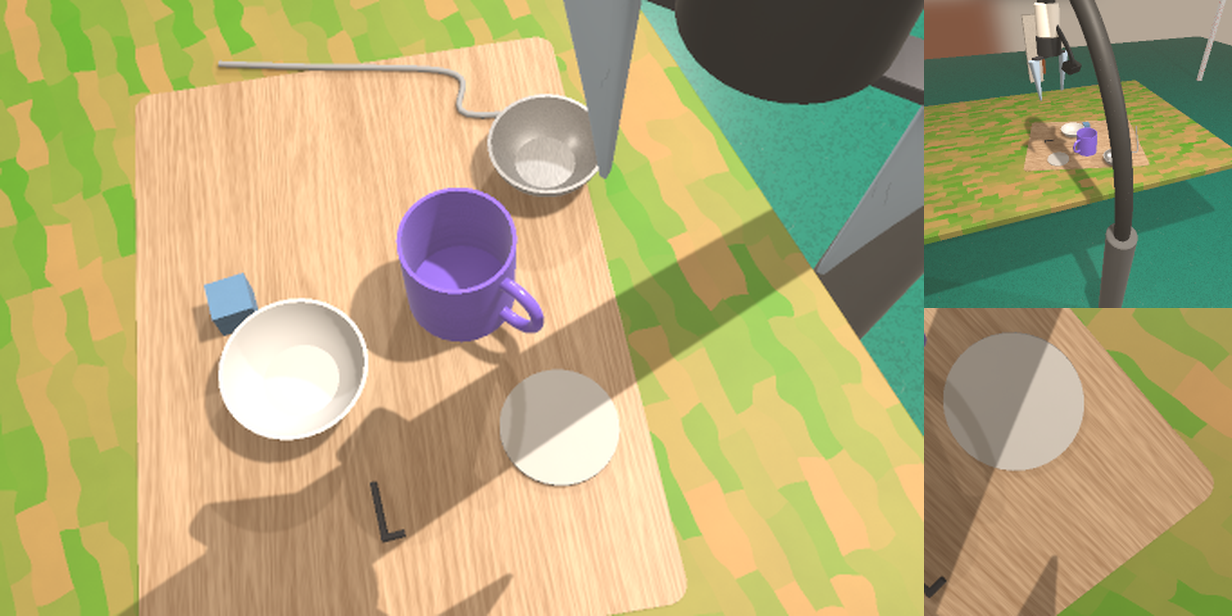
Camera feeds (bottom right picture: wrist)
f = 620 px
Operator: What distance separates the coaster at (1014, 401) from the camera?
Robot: 0.393 m
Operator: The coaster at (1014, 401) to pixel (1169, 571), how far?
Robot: 0.166 m
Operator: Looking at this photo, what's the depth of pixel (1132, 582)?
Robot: 0.446 m
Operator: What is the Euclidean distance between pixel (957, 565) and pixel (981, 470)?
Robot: 0.075 m
